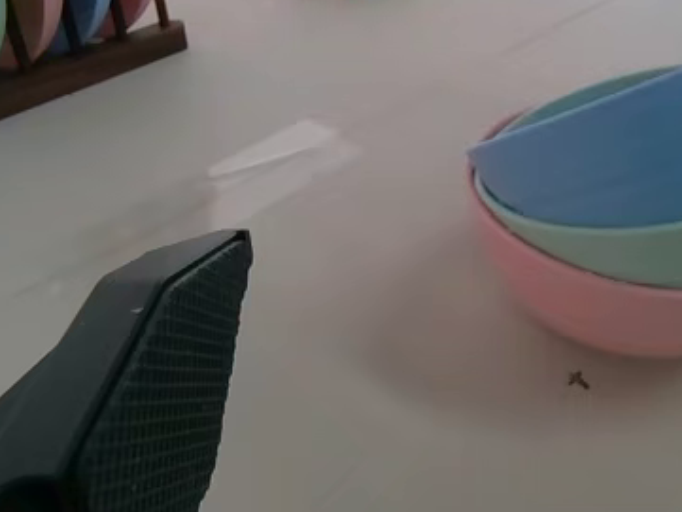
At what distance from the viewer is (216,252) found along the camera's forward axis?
94 mm

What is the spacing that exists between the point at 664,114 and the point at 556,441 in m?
0.109

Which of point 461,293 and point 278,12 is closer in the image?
point 461,293

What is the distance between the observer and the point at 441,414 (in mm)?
256

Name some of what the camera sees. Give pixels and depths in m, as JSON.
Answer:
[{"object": "blue bowl", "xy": [679, 138], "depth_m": 0.200}, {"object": "green bowl", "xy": [675, 254], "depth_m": 0.213}, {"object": "pink bowl", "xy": [594, 308], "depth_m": 0.238}]

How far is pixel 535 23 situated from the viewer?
0.575 metres

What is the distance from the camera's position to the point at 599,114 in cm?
20.7

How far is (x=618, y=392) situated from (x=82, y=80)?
441 mm

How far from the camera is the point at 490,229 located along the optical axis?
0.258 m

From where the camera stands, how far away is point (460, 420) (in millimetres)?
252

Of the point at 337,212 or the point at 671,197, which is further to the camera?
the point at 337,212

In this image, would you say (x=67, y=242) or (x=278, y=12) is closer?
(x=67, y=242)

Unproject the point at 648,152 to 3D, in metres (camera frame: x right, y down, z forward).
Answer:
(0.088, -0.030, 0.205)

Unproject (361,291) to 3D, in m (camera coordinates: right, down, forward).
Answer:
(0.009, 0.015, 0.317)

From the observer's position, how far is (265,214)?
0.379 meters

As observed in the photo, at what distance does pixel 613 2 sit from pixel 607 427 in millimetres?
477

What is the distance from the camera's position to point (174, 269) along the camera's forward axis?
0.083 m
